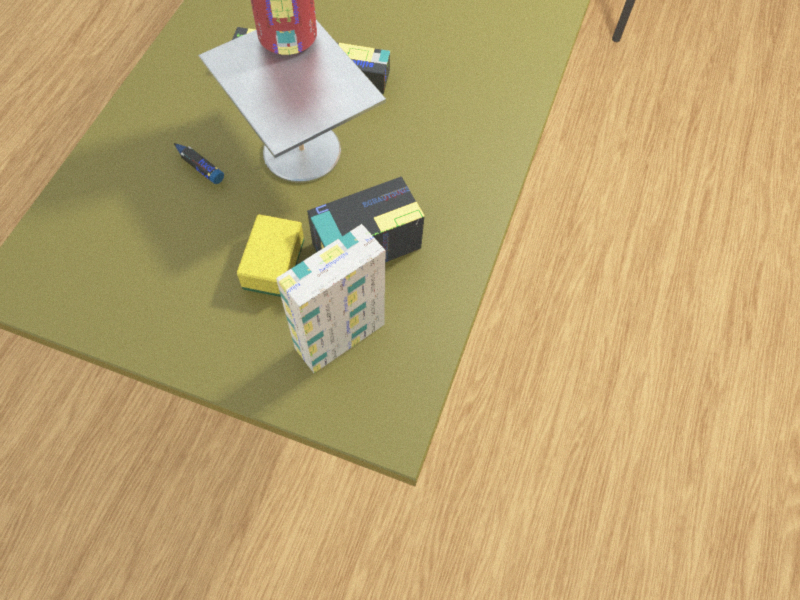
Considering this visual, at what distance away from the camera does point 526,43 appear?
1.052 meters

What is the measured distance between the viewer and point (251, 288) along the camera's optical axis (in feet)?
2.771

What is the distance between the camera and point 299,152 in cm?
93.9

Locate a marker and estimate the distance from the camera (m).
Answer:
(200,164), 0.914 m

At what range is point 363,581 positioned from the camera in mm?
1557

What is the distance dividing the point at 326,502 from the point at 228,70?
108.9 centimetres

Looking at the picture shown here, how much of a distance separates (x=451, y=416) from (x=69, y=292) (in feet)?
3.508

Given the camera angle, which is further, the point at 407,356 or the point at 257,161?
the point at 257,161

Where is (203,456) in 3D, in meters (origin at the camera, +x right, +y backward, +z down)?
(-0.463, -1.673, 0.369)

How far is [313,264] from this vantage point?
676mm

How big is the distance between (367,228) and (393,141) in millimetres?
204

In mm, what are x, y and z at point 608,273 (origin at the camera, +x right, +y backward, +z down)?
(566, -1928, -72)

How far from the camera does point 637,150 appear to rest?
212.4 cm

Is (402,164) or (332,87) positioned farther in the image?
(402,164)

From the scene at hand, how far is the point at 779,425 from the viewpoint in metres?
1.744

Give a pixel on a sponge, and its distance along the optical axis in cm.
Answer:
(270, 253), 83.1 cm

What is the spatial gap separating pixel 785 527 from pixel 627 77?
4.558 ft

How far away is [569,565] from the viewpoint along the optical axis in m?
1.583

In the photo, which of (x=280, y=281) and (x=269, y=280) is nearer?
(x=280, y=281)
